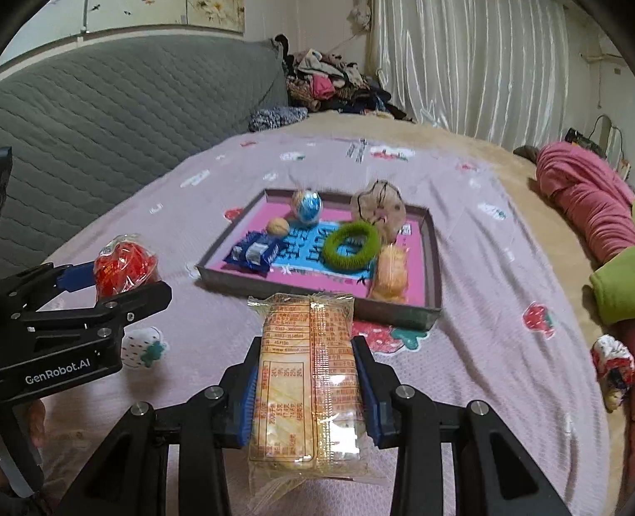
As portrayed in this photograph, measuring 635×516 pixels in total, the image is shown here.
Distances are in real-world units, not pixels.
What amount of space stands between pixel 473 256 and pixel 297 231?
29.0cm

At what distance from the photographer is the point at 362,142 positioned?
0.806 m

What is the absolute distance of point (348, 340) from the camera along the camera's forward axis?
10.2cm

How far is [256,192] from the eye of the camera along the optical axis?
517mm

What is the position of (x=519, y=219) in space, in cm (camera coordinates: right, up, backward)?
(45.9, 9.7, -44.2)

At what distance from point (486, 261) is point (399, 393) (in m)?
0.371

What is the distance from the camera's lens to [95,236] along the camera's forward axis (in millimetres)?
407

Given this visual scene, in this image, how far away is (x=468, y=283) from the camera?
311 millimetres

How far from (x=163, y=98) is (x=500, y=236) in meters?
1.067

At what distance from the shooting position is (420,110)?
1.972 metres

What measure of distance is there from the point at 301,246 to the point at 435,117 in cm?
238.0

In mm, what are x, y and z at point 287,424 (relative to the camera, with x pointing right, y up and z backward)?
(-10, -55, -71)

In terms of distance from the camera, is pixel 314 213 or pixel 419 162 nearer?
pixel 314 213

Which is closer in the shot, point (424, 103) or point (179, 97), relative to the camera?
point (179, 97)

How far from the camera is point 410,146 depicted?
0.813m

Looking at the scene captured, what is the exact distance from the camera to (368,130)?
41.87 inches

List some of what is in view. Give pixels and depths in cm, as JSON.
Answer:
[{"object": "long cracker packet", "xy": [309, 378], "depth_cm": 8.6}]

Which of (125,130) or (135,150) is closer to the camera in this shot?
(125,130)
